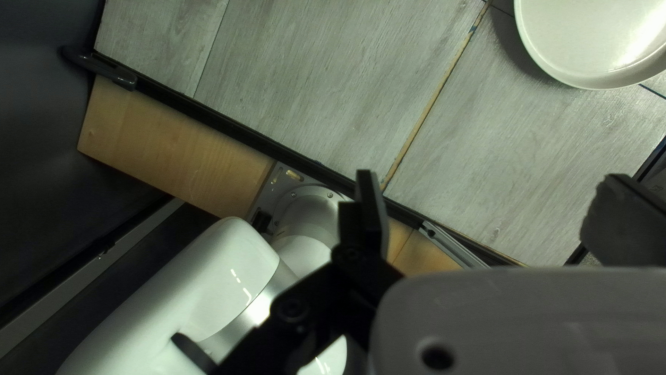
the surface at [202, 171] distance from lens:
22.9 in
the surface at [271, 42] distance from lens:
20.4 in
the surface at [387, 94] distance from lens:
20.8 in
